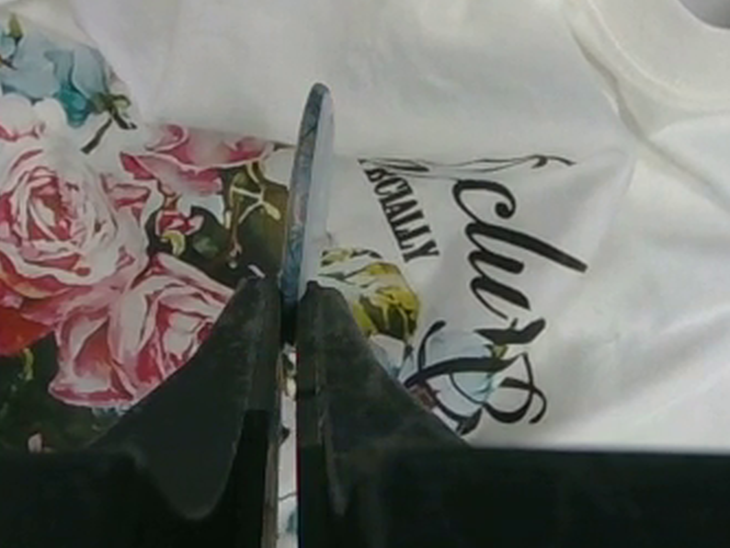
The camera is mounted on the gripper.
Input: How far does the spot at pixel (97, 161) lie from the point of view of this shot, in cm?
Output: It's 29.1 centimetres away.
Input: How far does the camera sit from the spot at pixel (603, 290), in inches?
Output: Roughly 11.3 inches from the viewpoint.
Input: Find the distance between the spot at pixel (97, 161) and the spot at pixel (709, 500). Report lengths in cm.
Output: roughly 27.8 centimetres
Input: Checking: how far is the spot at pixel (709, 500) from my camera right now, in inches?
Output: Looks like 1.3 inches.
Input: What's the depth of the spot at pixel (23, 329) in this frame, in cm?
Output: That's 30.2 centimetres.
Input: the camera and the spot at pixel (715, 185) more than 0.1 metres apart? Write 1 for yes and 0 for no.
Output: 1
